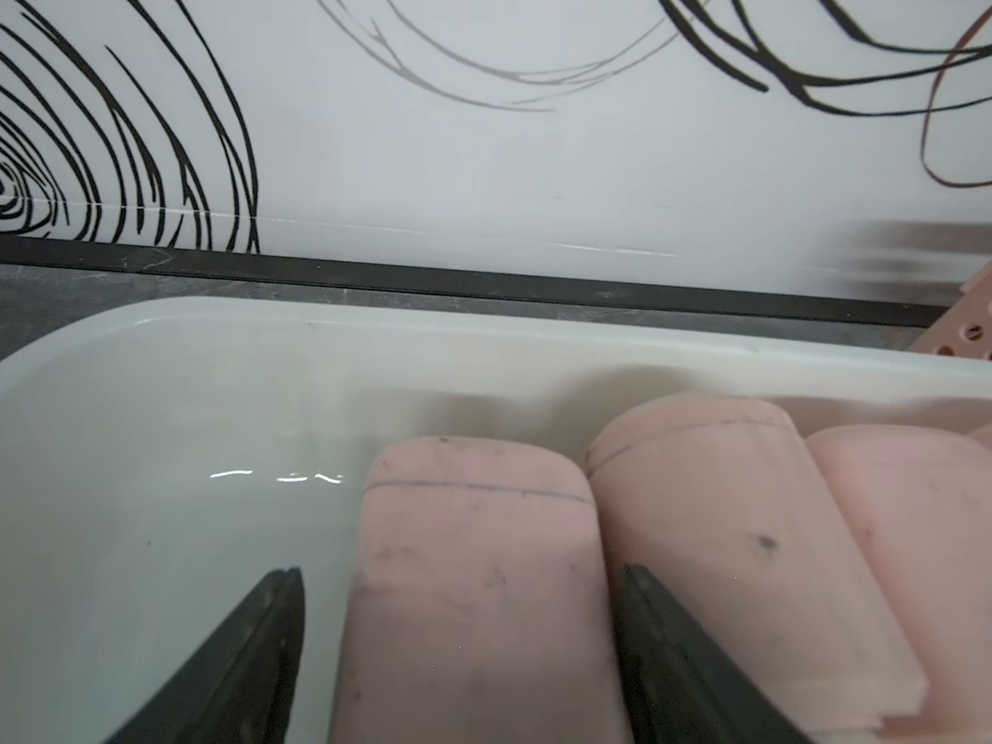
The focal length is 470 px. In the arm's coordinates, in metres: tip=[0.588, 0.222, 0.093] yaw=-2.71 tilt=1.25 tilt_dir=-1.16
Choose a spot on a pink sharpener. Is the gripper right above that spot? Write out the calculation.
Pink sharpener: at (476, 524)
Where the gripper would land: (461, 590)
Offset right in the picture ~ 0.003 m
Offset up in the picture ~ 0.010 m
Picture right, in the arm's axes = (cos(yaw), sin(yaw)) = (cos(-2.71), sin(-2.71)) = (-0.908, -0.418)
Picture up, in the arm's axes = (-sin(yaw), cos(yaw)) = (0.418, -0.908)
Move = offset right * picture right + offset up * picture up = 0.003 * (-0.908, -0.418) + 0.010 * (0.418, -0.908) = (0.001, -0.010) m
New position = tip + move = (0.588, 0.222) + (0.001, -0.010) = (0.589, 0.212) m
Length of the move = sqrt(0.001**2 + (-0.010)**2) = 0.010 m
Lined up (within 0.02 m)? 0.010 < 0.02, so yes
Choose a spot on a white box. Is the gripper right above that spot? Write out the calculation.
White box: at (237, 317)
Where the gripper would land: (461, 590)
Offset right in the picture ~ -0.066 m
Offset up in the picture ~ 0.067 m
Picture right, in the arm's axes = (cos(yaw), sin(yaw)) = (cos(-2.71), sin(-2.71)) = (-0.908, -0.418)
Picture up, in the arm's axes = (-sin(yaw), cos(yaw)) = (0.418, -0.908)
Move = offset right * picture right + offset up * picture up = -0.066 * (-0.908, -0.418) + 0.067 * (0.418, -0.908) = (0.088, -0.033) m
New position = tip + move = (0.588, 0.222) + (0.088, -0.033) = (0.676, 0.189) m
Length of the move = sqrt(0.088**2 + (-0.033)**2) = 0.094 m
Lined up (within 0.02 m)? 0.094 >= 0.02, so no
